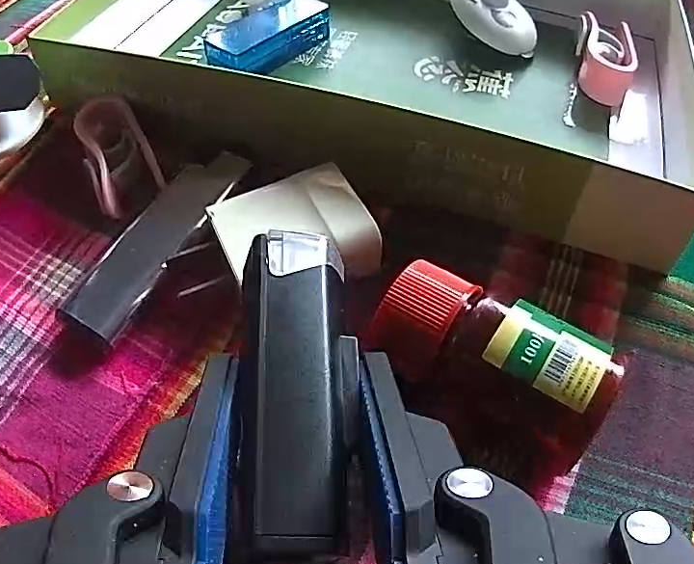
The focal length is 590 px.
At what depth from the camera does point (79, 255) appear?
0.572ft

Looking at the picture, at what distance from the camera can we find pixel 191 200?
0.572 feet

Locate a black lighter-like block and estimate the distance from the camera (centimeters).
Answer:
[295,387], 10.9 centimeters

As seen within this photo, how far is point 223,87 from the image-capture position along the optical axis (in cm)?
17.3

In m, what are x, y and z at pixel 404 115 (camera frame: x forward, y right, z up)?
(0.157, 0.016, 0.045)

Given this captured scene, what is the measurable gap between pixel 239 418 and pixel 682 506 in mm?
112

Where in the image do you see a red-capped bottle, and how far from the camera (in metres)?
(497, 348), 0.122 metres

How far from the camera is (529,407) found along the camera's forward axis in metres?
0.119

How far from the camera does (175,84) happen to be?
7.06 inches

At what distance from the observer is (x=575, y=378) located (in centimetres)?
11.5

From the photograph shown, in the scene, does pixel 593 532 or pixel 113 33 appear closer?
pixel 593 532

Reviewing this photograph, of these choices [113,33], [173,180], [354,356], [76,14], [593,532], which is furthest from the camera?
[113,33]

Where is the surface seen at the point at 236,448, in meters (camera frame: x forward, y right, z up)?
(0.104, -0.020, -0.031)

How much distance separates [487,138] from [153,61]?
10.8 centimetres

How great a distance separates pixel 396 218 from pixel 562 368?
8.0 cm

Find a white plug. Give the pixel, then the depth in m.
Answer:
[305,208], 0.158 m

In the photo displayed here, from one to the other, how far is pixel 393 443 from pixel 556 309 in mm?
89

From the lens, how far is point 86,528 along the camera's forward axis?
0.069 metres

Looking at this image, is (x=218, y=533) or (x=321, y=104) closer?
(x=218, y=533)

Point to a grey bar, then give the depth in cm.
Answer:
(150, 261), 16.2 cm

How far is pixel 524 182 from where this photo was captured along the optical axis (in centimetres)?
16.0
